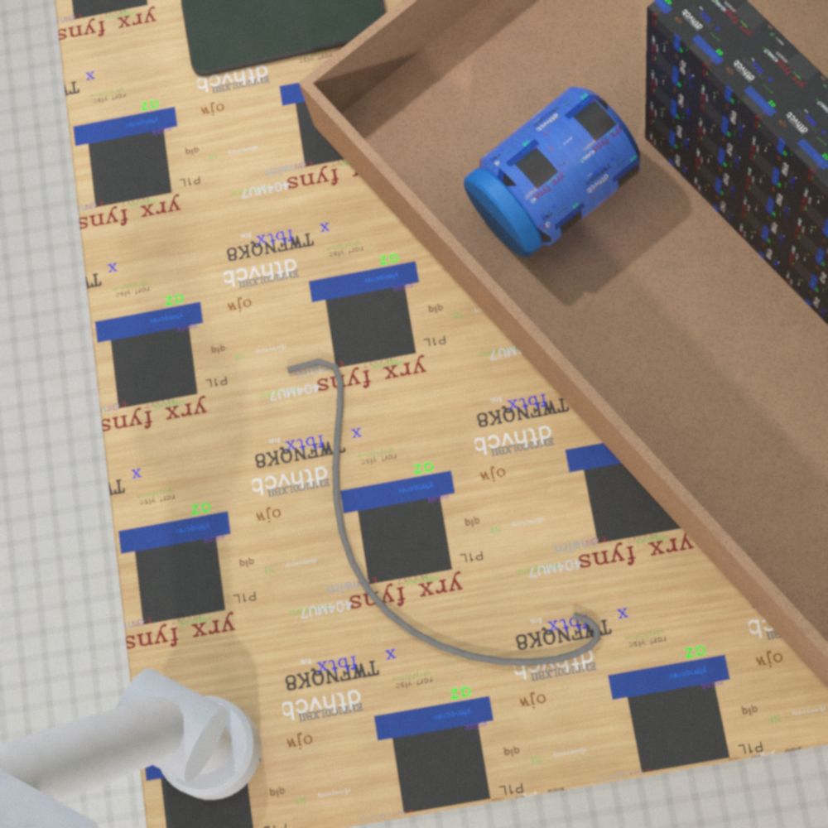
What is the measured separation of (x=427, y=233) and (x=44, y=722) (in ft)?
3.812

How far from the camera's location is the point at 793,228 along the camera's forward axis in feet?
4.281

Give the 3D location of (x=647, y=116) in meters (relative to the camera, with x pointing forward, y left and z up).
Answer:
(1.403, -0.174, 0.222)

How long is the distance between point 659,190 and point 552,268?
0.335 ft

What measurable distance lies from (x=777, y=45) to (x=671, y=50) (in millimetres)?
74

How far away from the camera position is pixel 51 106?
257.4 cm

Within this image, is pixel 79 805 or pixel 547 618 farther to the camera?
pixel 79 805

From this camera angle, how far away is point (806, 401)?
4.497 ft

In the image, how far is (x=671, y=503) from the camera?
4.345 ft

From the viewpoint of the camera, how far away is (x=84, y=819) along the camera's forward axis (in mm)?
858

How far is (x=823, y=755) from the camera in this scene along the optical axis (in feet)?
7.257

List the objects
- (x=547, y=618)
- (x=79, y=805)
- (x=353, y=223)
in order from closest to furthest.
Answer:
(x=547, y=618), (x=353, y=223), (x=79, y=805)

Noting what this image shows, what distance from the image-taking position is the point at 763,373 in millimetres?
1380

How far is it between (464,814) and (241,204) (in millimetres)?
1018

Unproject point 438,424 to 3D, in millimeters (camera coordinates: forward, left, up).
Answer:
(1400, -18, -8)

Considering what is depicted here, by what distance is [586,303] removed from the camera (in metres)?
1.411

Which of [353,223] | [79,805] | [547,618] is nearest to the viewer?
[547,618]

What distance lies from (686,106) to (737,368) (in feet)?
0.652

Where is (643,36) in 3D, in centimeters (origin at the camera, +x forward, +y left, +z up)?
(147.0, -17.9, 29.4)

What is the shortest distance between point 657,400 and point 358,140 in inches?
11.49

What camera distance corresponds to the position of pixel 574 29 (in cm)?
147.8

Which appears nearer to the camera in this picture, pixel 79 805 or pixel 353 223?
pixel 353 223

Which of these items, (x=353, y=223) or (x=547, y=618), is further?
(x=353, y=223)
